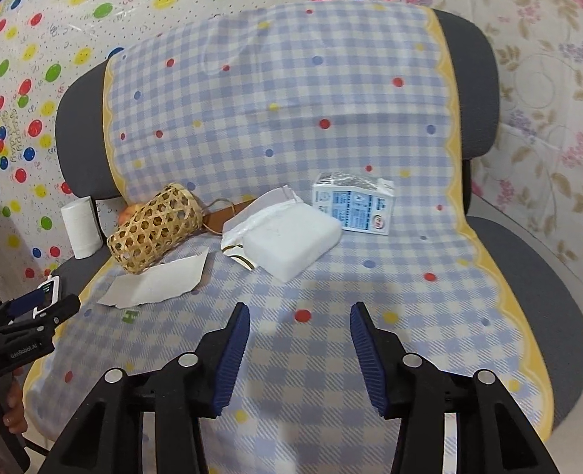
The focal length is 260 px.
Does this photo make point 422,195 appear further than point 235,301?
Yes

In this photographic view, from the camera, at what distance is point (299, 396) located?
17.0cm

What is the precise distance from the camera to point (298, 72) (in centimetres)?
31.2

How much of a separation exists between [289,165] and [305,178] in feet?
0.100

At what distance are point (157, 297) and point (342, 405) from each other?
0.761 ft

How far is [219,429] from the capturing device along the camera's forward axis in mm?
151

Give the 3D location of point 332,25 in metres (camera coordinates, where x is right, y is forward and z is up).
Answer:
(0.057, 0.287, 0.309)

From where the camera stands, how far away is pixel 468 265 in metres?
0.262

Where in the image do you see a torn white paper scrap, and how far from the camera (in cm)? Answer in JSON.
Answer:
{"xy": [156, 284], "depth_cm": 29.4}

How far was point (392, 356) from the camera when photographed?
0.076 meters

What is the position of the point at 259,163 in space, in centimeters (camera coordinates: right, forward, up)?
(-4.7, 36.7, 10.6)

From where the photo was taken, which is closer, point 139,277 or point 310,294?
point 310,294

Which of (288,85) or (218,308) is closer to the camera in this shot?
(218,308)

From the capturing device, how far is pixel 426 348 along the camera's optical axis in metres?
0.190

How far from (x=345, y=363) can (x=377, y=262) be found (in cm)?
13.7

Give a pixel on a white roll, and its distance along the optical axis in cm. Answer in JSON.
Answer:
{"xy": [82, 227], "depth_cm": 36.8}

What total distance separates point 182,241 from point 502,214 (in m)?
0.624

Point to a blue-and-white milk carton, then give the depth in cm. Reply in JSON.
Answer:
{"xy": [353, 203], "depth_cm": 33.3}

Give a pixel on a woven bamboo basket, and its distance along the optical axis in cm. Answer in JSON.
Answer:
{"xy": [156, 227], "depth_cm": 32.1}

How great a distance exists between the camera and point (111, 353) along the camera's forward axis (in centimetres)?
21.0

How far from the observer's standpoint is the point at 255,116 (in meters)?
0.336
